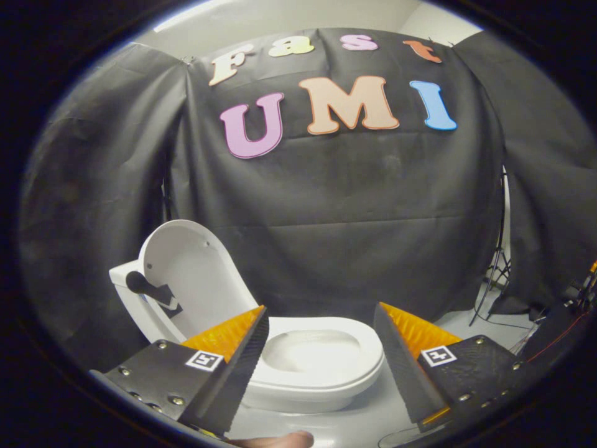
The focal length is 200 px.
**Question:** Distance, the point at (416, 117) to the toilet lid at pixel (193, 274)? Round it.
**Answer:** Roughly 101 cm.

**Question:** Based on this photo, what's the distance between the white toilet at pixel (317, 379) and the point at (405, 91)? Round it.
**Answer:** Roughly 115 cm.

**Question:** The white toilet at pixel (317, 379) vs the toilet lid at pixel (193, 274), which is nearer the lens?
**Answer:** The white toilet.

**Question:** Distance between the point at (386, 207) and the point at (179, 107) please
Round it.
**Answer:** Roughly 120 cm.

**Question:** Any idea how far the point at (224, 178) is from the point at (389, 240)? Round it.
**Answer:** Roughly 75 cm.

